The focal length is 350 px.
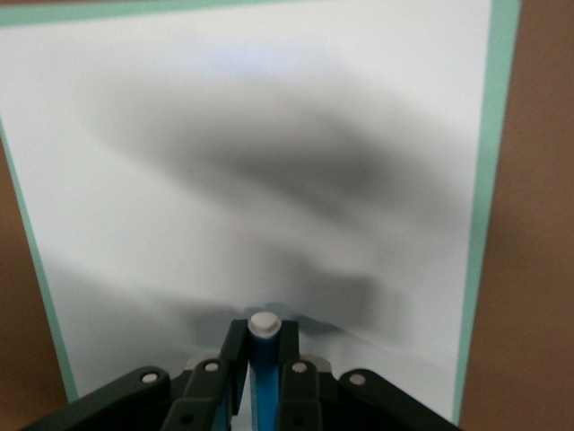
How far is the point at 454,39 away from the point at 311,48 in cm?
5.6

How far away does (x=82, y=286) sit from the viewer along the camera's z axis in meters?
0.18

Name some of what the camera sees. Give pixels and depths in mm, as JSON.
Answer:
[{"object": "blue marker", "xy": [263, 364], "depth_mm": 152}]

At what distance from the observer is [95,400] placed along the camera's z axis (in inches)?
3.97

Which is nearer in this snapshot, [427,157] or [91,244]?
[427,157]

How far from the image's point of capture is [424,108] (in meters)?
0.14

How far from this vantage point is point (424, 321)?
0.559 ft

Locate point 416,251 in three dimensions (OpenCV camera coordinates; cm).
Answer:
(5.9, 1.6, 16.1)

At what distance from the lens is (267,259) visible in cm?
16.8

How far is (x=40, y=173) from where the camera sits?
0.542ft

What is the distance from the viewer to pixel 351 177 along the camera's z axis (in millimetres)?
153

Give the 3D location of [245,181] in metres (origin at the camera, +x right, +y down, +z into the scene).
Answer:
(-0.020, -0.016, 0.158)

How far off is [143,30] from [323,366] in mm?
168

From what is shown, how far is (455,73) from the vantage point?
0.455 ft

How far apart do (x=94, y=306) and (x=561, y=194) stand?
23.3cm

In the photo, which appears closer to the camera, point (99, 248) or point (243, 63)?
point (243, 63)

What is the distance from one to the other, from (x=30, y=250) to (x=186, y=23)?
0.14m
